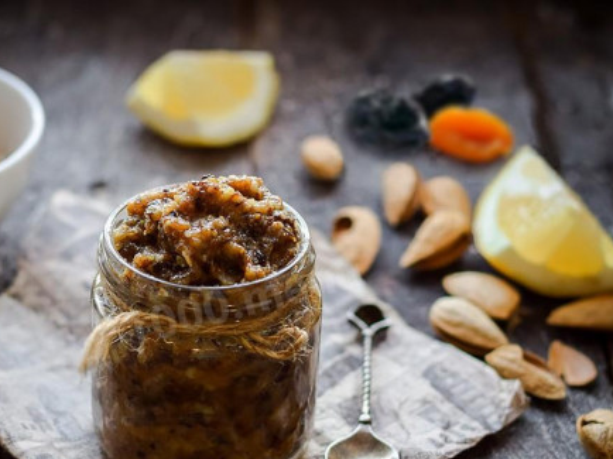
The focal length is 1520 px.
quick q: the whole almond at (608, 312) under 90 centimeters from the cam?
yes
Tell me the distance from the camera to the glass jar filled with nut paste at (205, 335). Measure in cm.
roughly 39.6 centimeters
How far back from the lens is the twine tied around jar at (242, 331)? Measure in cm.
roughly 39.6 centimeters
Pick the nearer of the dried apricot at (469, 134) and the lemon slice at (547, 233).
the lemon slice
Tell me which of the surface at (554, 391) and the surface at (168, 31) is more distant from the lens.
the surface at (168, 31)
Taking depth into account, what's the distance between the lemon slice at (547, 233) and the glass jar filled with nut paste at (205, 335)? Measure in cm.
roughly 15.4 centimeters
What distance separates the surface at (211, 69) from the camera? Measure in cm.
roughly 58.7 centimeters
